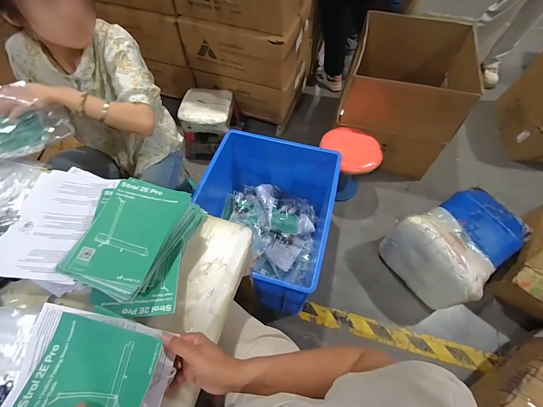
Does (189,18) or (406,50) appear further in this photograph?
(406,50)

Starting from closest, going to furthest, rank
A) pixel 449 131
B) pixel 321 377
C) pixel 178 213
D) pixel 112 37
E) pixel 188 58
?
pixel 321 377
pixel 178 213
pixel 112 37
pixel 449 131
pixel 188 58

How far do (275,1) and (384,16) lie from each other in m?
0.739

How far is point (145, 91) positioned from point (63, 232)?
44.7 cm

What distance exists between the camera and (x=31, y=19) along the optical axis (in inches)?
24.01

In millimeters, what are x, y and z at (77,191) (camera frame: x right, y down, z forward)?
(-396, -22, 558)

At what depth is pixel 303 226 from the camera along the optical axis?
49.20 inches

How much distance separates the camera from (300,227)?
1.250m

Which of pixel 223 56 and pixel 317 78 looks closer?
pixel 223 56

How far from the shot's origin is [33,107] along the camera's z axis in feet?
2.175

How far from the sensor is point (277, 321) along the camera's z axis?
1114 millimetres

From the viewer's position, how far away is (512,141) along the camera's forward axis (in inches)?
63.36

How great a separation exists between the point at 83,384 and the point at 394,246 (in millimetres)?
1108

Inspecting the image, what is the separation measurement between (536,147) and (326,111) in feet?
3.857

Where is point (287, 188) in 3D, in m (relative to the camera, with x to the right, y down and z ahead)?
(0.083, -0.072, 1.372)

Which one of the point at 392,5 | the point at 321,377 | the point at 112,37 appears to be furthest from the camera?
the point at 392,5

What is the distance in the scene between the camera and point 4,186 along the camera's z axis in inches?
23.89

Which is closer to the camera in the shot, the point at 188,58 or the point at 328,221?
the point at 328,221

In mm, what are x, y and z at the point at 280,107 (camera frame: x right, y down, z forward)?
(50, -509, 1474)

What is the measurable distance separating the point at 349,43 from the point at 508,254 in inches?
69.76

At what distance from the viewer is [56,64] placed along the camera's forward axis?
772 mm

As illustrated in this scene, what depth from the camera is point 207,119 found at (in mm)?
1356

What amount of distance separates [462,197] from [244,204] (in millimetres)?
962
